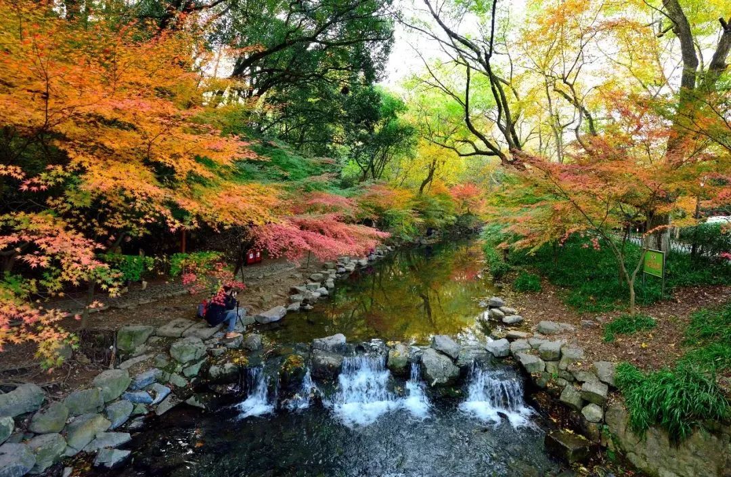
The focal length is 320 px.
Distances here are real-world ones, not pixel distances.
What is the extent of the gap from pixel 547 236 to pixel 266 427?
7.05m

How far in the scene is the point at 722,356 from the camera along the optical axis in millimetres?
4453

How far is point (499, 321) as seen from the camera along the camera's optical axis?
8359 millimetres

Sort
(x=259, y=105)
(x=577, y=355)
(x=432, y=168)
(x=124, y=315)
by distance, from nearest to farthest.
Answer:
(x=577, y=355) → (x=124, y=315) → (x=259, y=105) → (x=432, y=168)

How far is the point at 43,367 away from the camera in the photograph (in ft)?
15.1

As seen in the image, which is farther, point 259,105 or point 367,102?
point 367,102

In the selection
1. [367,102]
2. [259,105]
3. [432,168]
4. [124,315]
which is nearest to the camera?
[124,315]

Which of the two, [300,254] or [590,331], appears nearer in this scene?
[590,331]

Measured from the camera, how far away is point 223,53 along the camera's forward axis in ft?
26.3

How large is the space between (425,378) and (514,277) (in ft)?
23.4

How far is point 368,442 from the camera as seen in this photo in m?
4.68

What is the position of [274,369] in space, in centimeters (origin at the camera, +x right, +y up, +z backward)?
(-165, -236, -585)

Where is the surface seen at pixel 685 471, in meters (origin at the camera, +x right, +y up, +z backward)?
(3.73, -2.72, -3.77)

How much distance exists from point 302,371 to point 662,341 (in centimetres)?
616

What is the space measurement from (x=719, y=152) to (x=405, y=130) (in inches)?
523

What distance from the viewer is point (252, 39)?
8.66 m

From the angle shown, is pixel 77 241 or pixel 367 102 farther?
pixel 367 102

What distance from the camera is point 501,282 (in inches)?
464

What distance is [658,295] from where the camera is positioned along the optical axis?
6.76 meters

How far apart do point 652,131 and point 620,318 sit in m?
3.44

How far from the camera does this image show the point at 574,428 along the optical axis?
477 cm

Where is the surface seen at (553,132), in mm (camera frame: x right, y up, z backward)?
(9870, 5548, -16984)

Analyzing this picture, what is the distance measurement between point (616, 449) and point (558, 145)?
38.4 feet
